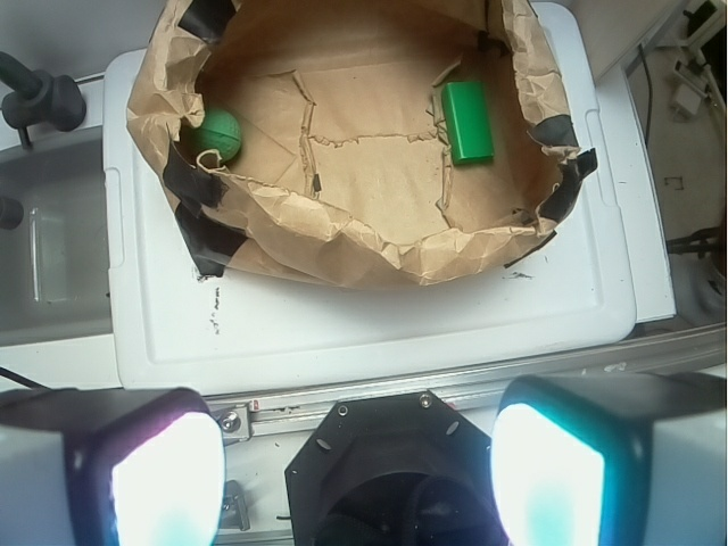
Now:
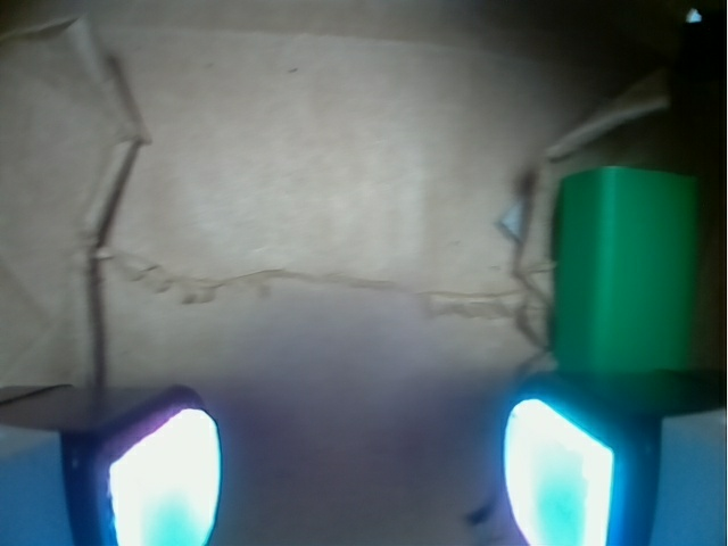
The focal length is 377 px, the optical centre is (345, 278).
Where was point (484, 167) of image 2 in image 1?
[418, 95]
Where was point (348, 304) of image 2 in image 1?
[383, 141]
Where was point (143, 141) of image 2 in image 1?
[315, 104]
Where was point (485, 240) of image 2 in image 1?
[422, 116]
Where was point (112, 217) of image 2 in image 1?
[309, 126]
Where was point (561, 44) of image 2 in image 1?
[438, 52]
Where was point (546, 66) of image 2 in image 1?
[434, 60]
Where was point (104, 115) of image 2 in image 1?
[302, 98]
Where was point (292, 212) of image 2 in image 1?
[362, 117]
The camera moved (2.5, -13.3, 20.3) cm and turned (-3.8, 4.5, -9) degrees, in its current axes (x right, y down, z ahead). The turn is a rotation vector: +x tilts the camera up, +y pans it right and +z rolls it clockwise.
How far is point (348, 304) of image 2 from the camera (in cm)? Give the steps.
In image 1: (383, 141)
Lens distortion: small
Corrected for the turn = (383, 141) rotated by (3.8, -4.5, 9) degrees = (377, 119)
Disparity in y = 119 − 304 = -185 px
Pixels from centre = 119 − 278 = -159 px
Depth = (focal length × move down − pixels from centre × move ahead) / disparity = (377 × (-13.3) − (-159) × 20.3) / (-185) = (-5014.1 − (-3227.7)) / (-185) = -1786.4 / (-185) = 9.7 cm
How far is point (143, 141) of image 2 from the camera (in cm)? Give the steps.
In image 1: (315, 104)
Lens distortion: small
Corrected for the turn = (315, 104) rotated by (3.8, -4.5, 9) degrees = (314, 66)
Disparity in x = 314 − 143 = 171 px
Pixels from centre = 314 − 345 = -31 px
Depth = (focal length × move right − pixels from centre × move ahead) / disparity = (377 × 2.5 − (-31) × 20.3) / 171 = (942.5 − (-629.3)) / 171 = 1571.8 / 171 = 9.2 cm
